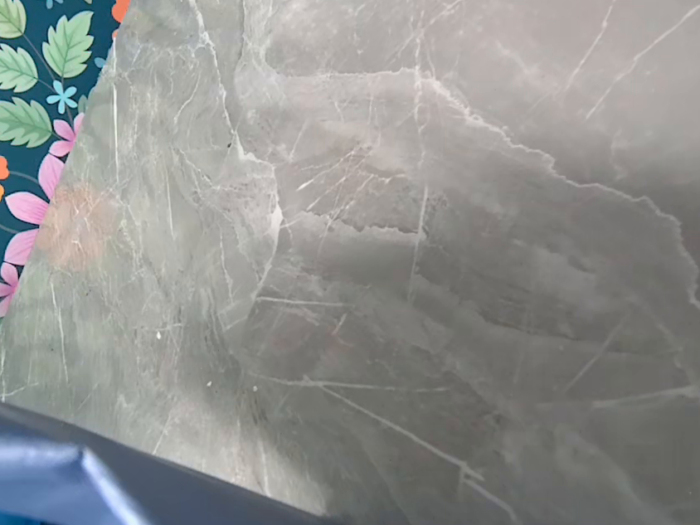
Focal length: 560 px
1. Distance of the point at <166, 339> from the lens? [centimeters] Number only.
35.4
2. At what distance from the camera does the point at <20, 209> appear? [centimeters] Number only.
63.3
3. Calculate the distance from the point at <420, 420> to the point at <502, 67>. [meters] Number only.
0.148
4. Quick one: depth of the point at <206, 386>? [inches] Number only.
12.3
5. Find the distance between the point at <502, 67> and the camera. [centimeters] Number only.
25.2
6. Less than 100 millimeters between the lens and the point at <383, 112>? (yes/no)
no
